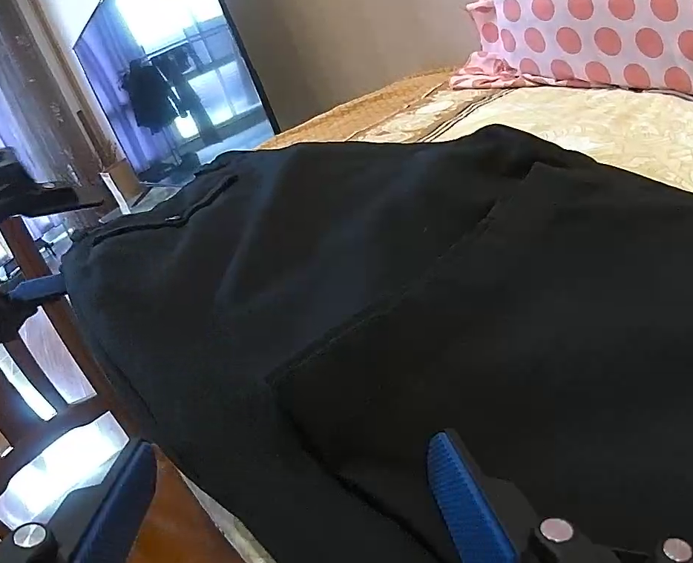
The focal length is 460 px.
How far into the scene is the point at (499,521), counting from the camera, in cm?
7.4 centimetres
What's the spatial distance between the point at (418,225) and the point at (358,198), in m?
0.055 metres
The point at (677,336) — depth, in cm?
12.2 centimetres
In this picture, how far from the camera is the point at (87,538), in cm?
6.3 centimetres
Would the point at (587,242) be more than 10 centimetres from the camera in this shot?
Yes
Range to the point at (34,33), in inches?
87.4 inches
